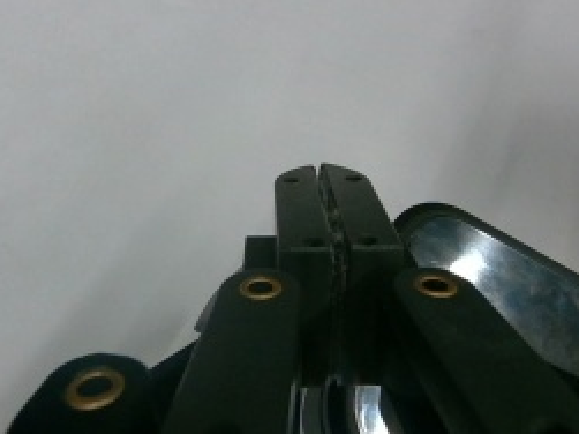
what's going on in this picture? a closed black gripper is seen from its wrist camera over a plain pale surface, with a shiny dark-rimmed metal object partly hidden beside it.
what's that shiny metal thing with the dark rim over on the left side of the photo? the shiny metal thing with the dark rim is actually on the right, and it looks like a tray or dish.
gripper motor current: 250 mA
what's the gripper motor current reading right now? the gripper motor current is 250 mA.
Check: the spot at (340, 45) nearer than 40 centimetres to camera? yes
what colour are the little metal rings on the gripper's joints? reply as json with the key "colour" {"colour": "brass"}
